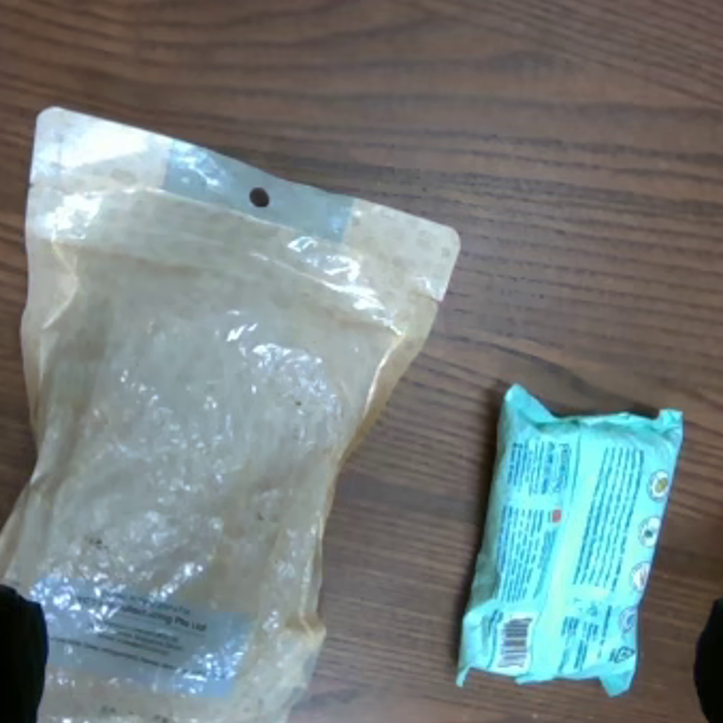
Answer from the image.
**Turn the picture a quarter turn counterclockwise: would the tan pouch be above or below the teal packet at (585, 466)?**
below

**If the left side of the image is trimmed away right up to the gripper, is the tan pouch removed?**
yes

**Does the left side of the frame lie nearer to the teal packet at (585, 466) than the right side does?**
no

